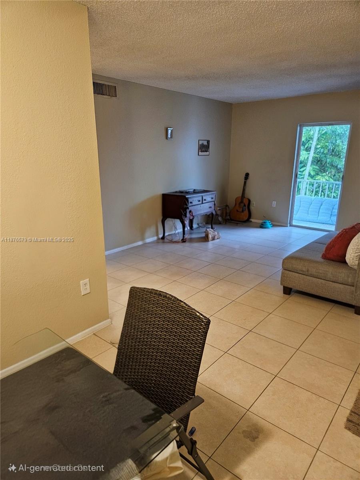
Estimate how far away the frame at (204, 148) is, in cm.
612.5
